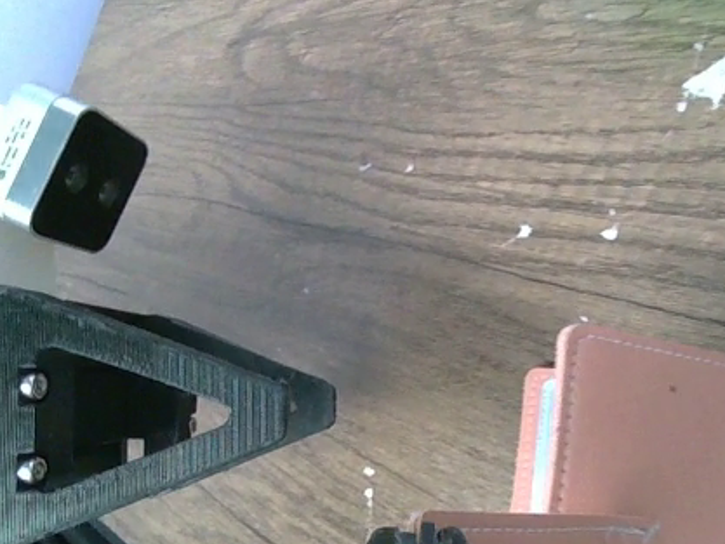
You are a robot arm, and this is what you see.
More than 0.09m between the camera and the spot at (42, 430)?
Yes
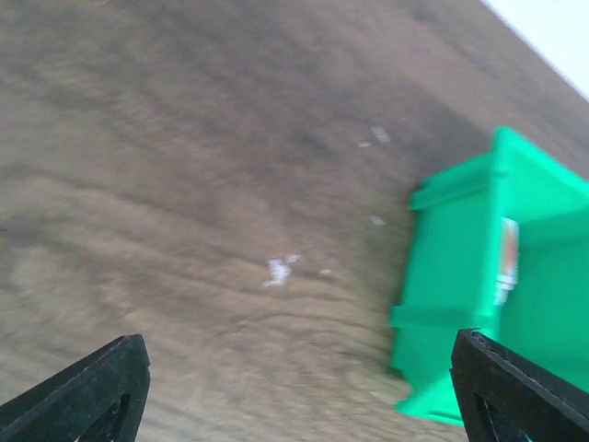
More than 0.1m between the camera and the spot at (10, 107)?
Yes
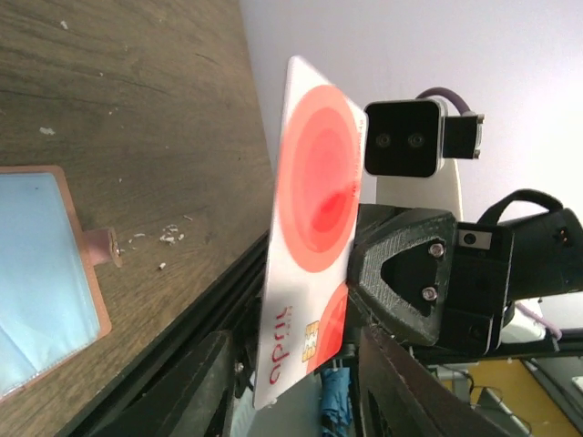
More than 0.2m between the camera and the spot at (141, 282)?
Yes
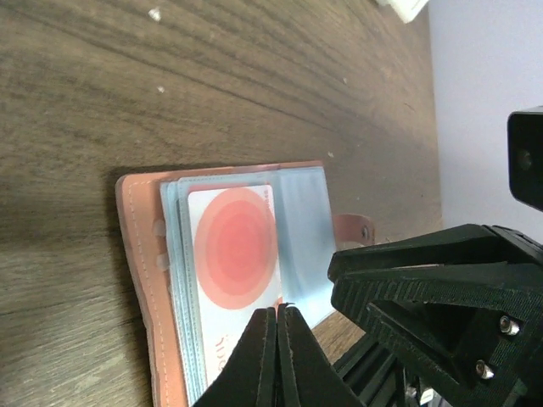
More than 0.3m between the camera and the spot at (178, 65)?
No
